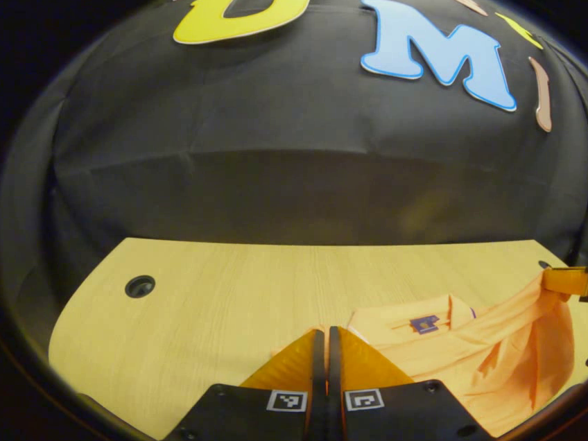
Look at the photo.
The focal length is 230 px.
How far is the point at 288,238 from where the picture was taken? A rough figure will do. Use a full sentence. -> From where the picture was taken, the point at 288,238 is about 418 millimetres away.
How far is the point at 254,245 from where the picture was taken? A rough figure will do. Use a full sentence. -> From where the picture was taken, the point at 254,245 is about 411 millimetres away.
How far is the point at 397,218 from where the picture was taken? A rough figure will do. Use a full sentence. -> From where the picture was taken, the point at 397,218 is about 395 millimetres away.
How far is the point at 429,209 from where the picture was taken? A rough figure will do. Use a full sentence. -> From where the picture was taken, the point at 429,209 is about 383 millimetres away.
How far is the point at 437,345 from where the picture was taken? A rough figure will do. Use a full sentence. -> From where the picture was taken, the point at 437,345 is about 172 millimetres away.
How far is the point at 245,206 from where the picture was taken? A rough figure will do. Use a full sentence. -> From where the picture was taken, the point at 245,206 is about 396 millimetres away.
